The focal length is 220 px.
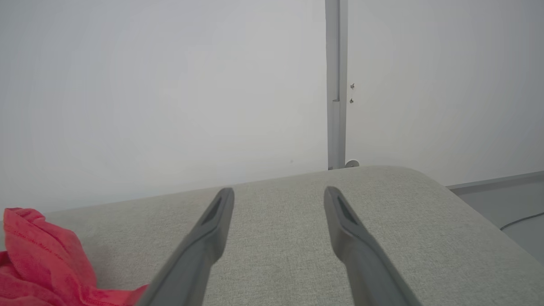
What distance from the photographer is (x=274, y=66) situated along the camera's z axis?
1.730 feet

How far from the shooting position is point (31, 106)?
48.9 cm

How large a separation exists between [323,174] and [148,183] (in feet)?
1.50

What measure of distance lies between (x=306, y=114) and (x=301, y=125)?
0.03 meters

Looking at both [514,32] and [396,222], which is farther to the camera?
[514,32]

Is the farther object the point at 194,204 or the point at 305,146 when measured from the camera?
the point at 305,146

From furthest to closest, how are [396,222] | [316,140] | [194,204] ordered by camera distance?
1. [316,140]
2. [194,204]
3. [396,222]

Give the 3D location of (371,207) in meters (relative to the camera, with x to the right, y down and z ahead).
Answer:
(0.153, 0.084, 0.341)

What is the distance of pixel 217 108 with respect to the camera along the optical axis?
21.53 inches

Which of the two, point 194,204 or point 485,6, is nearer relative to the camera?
point 194,204

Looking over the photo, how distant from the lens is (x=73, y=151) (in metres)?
0.54

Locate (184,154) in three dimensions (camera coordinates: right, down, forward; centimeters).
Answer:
(-22.5, 0.4, 57.9)

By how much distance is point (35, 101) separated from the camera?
1.597 ft

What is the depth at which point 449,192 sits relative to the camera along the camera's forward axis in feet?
1.23

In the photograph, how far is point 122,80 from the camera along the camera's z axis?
497 mm

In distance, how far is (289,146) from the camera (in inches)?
23.91

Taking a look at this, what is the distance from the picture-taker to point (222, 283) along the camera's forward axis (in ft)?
0.81

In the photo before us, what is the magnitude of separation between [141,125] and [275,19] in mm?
396

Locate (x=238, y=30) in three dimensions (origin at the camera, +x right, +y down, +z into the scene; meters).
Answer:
(-0.073, -0.269, 0.490)

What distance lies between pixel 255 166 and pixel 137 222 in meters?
0.32

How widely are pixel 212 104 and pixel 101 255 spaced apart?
0.36m

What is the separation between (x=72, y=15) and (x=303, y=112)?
0.54 m

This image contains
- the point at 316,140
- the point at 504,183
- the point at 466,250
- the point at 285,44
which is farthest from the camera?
the point at 504,183
